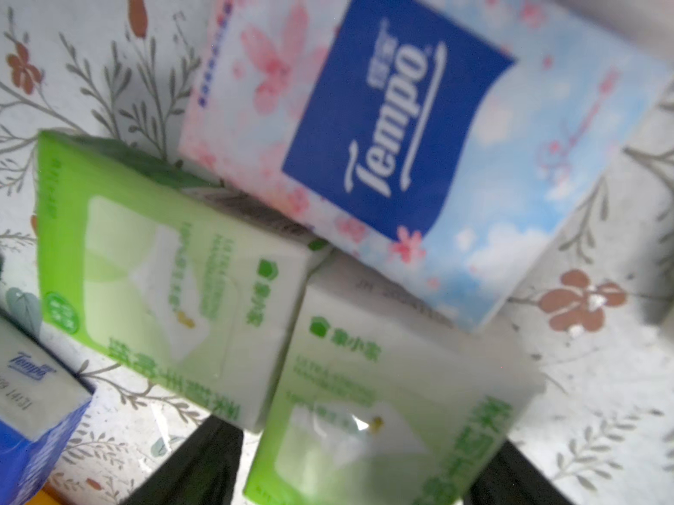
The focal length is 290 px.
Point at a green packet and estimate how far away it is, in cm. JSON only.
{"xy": [174, 267], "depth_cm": 7.0}
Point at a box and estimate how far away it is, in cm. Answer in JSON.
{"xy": [19, 402], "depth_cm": 11.4}
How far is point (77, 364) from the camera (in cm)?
13.2
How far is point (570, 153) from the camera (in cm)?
5.1
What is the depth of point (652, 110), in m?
0.07
